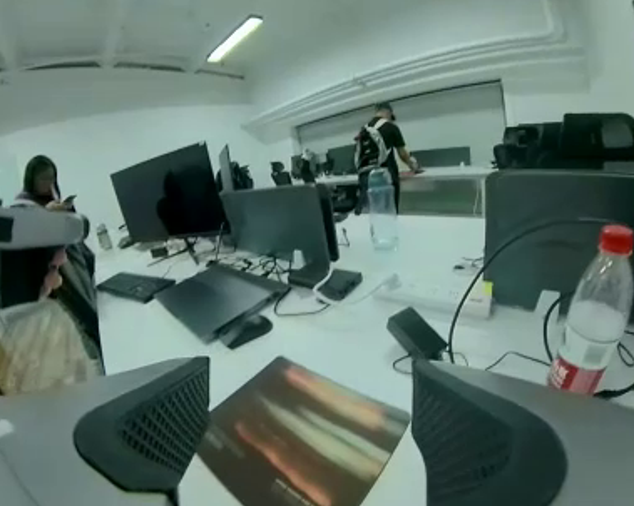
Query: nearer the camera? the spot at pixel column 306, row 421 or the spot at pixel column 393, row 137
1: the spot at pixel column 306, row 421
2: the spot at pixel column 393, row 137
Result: 1
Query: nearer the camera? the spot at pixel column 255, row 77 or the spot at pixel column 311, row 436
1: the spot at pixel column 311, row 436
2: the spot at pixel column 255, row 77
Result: 1
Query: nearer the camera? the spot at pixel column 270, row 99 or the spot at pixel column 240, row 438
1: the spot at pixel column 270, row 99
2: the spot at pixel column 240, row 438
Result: 2
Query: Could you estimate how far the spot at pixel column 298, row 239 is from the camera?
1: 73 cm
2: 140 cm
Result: 1
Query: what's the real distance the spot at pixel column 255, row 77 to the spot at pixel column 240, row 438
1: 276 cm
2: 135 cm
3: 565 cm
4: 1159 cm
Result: 3
